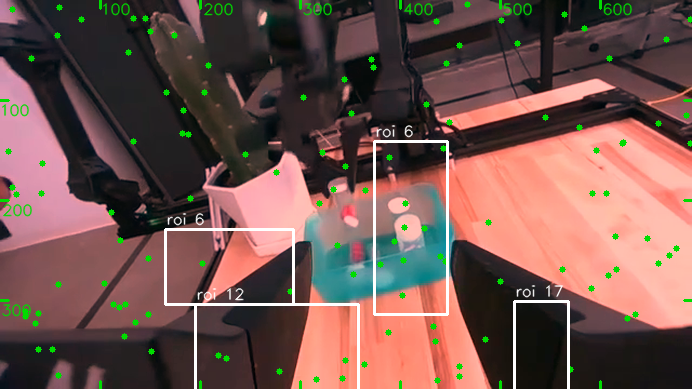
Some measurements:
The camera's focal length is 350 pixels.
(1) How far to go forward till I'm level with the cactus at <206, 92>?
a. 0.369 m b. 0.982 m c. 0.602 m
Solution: a.
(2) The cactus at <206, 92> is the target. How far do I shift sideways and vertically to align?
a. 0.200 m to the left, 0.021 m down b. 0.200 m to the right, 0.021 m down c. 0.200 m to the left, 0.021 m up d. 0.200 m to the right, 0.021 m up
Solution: c.
